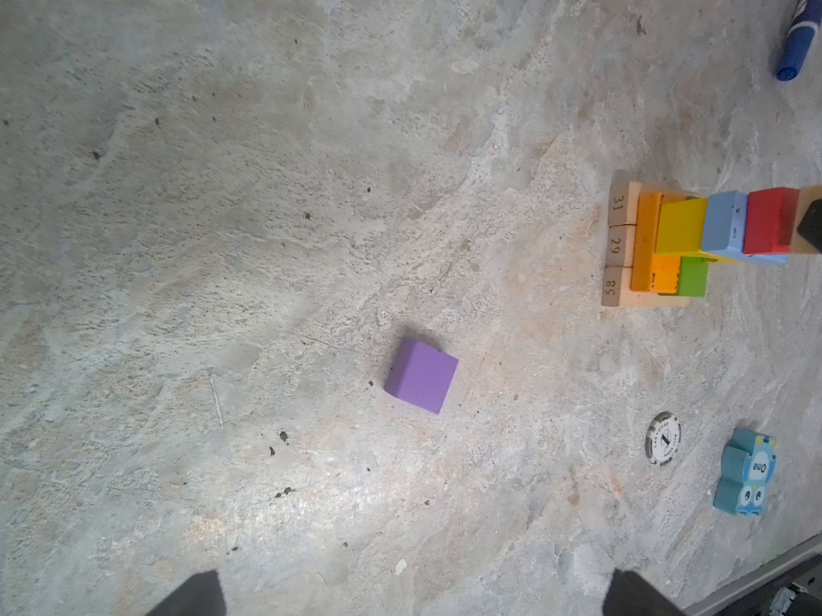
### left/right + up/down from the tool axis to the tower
right: 16.1 cm, up: 2.9 cm

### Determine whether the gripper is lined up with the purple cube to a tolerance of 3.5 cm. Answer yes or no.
yes

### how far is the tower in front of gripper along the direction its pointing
18.4 cm

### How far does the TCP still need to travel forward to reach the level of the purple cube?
13.0 cm

